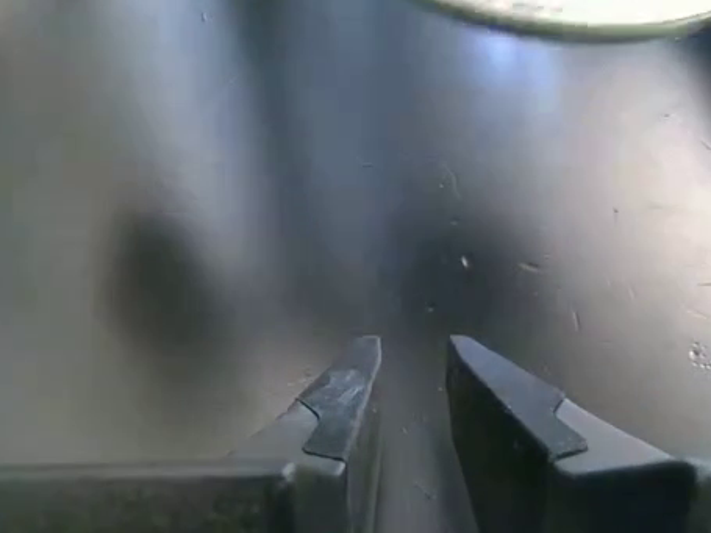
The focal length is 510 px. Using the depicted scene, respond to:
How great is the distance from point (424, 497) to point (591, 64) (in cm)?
18.7

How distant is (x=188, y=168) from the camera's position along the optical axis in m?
0.177

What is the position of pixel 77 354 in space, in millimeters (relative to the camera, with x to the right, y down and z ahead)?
(-74, 23, 136)

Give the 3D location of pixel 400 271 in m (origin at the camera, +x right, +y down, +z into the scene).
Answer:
(0.013, 0.001, 0.148)

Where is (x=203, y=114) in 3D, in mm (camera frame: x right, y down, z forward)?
(-57, -58, 194)

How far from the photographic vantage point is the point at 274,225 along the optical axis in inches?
6.29

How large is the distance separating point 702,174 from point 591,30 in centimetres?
9.4

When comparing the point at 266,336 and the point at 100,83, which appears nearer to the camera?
the point at 266,336

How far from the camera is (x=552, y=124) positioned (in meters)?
0.186

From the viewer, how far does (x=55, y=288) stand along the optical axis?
0.487 feet

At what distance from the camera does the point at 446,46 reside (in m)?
0.219

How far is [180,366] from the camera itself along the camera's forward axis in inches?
5.21

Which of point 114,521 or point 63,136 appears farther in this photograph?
point 63,136

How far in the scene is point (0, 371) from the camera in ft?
0.437

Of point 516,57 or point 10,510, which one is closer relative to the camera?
point 10,510

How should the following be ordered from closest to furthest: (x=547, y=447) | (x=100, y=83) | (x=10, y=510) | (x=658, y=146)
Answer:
(x=10, y=510) < (x=547, y=447) < (x=658, y=146) < (x=100, y=83)

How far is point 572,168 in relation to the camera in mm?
172

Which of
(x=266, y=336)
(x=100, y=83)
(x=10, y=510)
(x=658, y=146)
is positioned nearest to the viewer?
(x=10, y=510)

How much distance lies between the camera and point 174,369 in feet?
0.433

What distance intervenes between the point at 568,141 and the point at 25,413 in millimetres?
186

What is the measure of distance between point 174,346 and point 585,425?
0.106 meters

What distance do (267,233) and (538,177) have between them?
0.092 metres

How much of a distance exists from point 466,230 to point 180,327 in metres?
0.089
